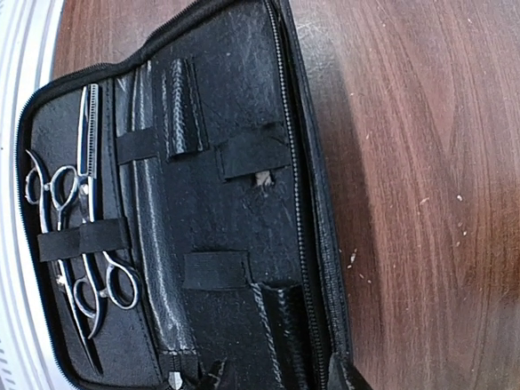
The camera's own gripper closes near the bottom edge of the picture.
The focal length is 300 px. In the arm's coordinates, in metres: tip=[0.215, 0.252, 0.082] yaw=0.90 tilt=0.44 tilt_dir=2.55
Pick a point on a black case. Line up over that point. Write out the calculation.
Black case: at (214, 193)
Going straight down, the gripper lands at: (284, 344)
Error right in the picture ≈ -0.031 m
Error up in the picture ≈ 0.065 m
Picture right, in the arm's axes = (cos(yaw), sin(yaw)) = (cos(0.90), sin(0.90)) = (0.622, 0.783)
Picture up, in the arm's axes = (-sin(yaw), cos(yaw)) = (-0.783, 0.622)
Move = error right × picture right + error up × picture up = -0.031 × (0.622, 0.783) + 0.065 × (-0.783, 0.622) = (-0.070, 0.016) m
Target = tip + move = (0.215, 0.252) + (-0.070, 0.016) = (0.145, 0.268) m
Distance to move = √((-0.070)² + 0.016²) = 0.072 m
Lined up to begin with (within 0.02 m)? 0.072 ≥ 0.02, so no
